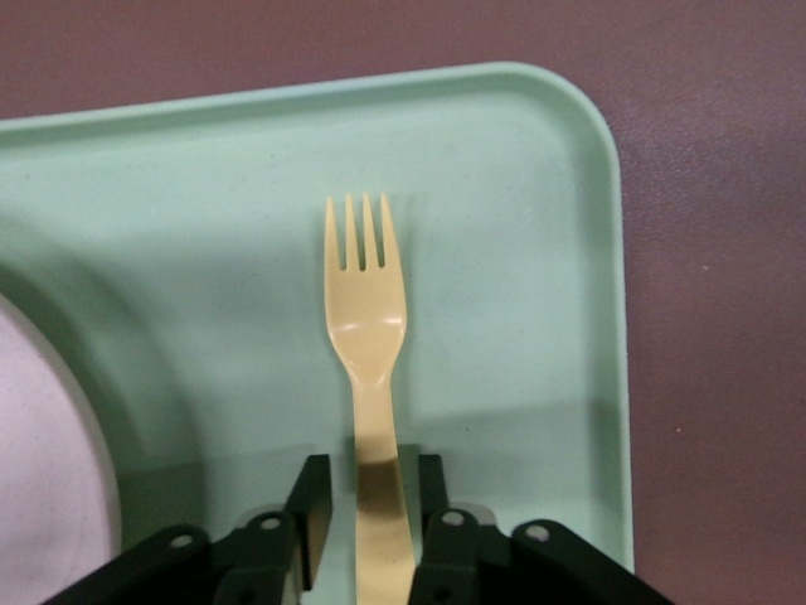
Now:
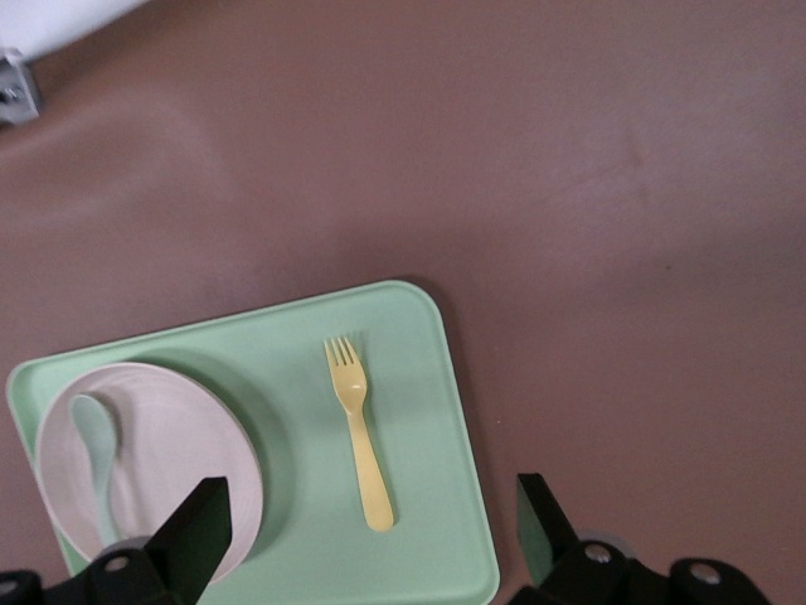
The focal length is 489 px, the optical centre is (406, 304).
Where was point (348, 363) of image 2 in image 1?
[370, 265]
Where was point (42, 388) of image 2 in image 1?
out of view
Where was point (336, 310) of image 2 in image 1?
[358, 138]
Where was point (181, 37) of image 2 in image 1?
out of view
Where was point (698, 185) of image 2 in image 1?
out of view
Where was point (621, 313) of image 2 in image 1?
out of view
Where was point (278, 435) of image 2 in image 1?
[177, 427]
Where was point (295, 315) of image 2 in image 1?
[253, 140]
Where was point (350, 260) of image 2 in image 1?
[408, 20]
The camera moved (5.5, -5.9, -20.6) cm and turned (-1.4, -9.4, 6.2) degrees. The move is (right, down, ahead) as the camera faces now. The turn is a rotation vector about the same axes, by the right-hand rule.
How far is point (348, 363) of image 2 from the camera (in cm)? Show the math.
Same point in image 1: (370, 265)
Lens distortion: small
With the camera's turn undone = (370, 265) rotated by (1.4, 9.4, -6.2) degrees = (446, 253)
Parallax in y = 253 − 363 = -110 px
Pixels from centre = 253 − 304 = -51 px
Depth = (focal length × move down − pixels from centre × move ahead) / parallax = (489 × (-5.9) − (-51) × (-20.6)) / (-110) = (-2885.1 − 1050.6) / (-110) = -3935.7 / (-110) = 35.8 cm
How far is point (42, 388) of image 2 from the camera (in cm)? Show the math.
Same point in image 1: out of view, so can't triangulate
Depth ≈ 41.4 cm
